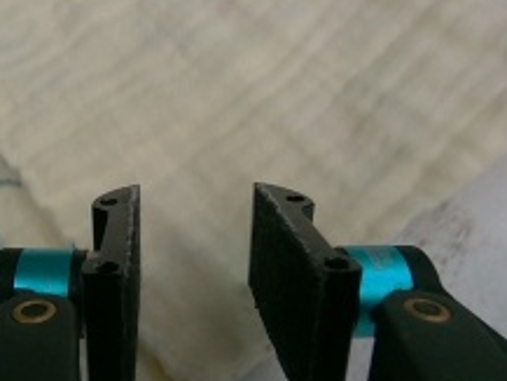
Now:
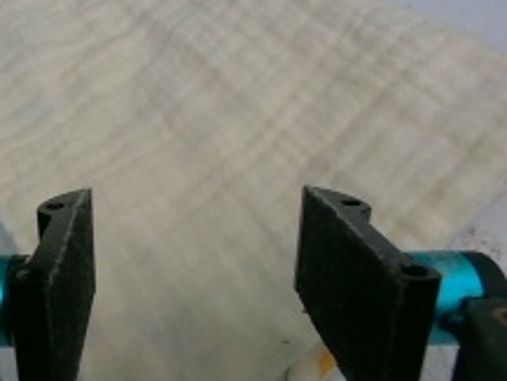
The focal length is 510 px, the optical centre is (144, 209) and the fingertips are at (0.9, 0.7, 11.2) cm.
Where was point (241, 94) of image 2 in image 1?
[262, 20]
